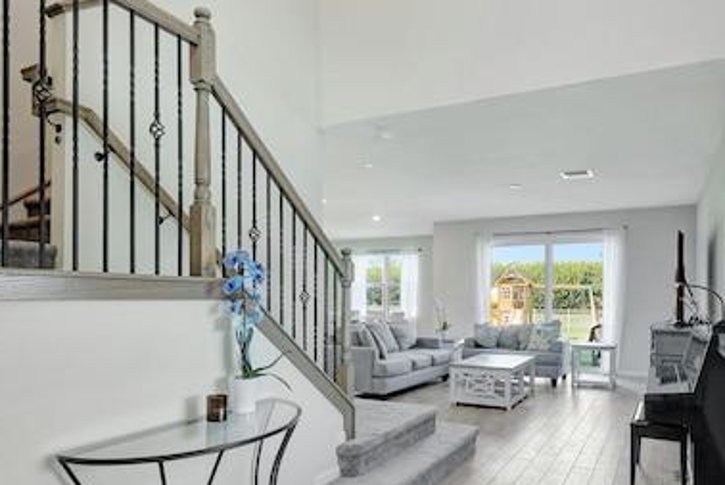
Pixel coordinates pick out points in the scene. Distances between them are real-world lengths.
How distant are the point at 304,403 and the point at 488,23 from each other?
2679 mm

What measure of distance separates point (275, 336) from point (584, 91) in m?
2.42

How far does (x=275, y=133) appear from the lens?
12.9 feet

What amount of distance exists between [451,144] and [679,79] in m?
1.91

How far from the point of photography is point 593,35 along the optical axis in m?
3.15

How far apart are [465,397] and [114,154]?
4249 mm

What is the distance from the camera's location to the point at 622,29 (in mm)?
3058

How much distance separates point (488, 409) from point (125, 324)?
451 cm

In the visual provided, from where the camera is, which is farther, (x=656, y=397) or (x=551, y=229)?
(x=551, y=229)

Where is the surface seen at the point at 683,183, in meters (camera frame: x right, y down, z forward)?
(3.74, -0.68, 5.77)

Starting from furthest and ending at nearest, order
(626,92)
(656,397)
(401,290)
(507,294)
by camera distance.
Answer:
(401,290)
(507,294)
(626,92)
(656,397)

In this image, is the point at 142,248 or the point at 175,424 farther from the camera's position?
the point at 142,248

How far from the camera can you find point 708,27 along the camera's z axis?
2812 mm

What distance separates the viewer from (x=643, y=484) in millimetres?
3097

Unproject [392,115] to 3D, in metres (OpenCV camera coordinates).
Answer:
(0.24, -0.90, 3.91)

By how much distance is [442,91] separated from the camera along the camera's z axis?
12.0ft

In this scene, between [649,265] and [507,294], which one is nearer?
[649,265]

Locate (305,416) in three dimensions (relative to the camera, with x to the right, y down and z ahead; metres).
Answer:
(-0.29, 0.93, 2.70)

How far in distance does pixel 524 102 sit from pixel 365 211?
4960mm

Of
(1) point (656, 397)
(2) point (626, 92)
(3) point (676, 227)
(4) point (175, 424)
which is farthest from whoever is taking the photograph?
(3) point (676, 227)

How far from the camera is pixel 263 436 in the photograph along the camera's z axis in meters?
1.78

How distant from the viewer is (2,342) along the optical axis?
1.55 metres

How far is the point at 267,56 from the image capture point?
12.9 feet
